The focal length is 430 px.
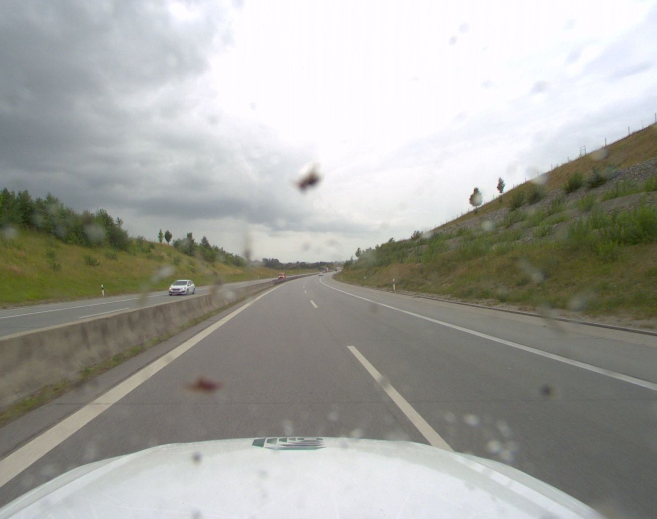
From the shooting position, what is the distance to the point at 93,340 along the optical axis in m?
7.31

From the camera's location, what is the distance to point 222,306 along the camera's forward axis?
782 inches

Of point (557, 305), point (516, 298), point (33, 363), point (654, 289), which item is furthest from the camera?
point (516, 298)

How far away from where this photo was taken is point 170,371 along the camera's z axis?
6.65 metres

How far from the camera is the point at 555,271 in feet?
71.5

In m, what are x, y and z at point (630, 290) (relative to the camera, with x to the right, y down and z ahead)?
(9.84, 1.06, 15.52)

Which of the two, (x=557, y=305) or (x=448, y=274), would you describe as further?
(x=448, y=274)

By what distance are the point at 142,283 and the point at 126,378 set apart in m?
52.6

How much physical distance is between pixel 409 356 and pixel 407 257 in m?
59.4

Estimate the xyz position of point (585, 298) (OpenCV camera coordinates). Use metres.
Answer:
(8.81, 1.36, 16.17)

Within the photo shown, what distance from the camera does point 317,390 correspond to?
5.67 metres

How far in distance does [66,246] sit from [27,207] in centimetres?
710

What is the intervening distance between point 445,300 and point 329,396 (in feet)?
70.5

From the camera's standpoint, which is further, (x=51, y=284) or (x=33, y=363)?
(x=51, y=284)

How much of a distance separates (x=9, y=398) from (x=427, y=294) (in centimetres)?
2828

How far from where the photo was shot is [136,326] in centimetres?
944

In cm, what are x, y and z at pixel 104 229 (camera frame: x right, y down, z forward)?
(-3692, -478, 6736)

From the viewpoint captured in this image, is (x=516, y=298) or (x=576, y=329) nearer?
(x=576, y=329)

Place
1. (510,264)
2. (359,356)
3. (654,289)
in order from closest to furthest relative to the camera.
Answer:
(359,356)
(654,289)
(510,264)

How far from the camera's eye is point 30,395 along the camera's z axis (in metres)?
5.00

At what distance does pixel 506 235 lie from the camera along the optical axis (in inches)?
1562

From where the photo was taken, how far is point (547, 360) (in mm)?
7958

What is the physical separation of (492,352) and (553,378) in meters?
2.20
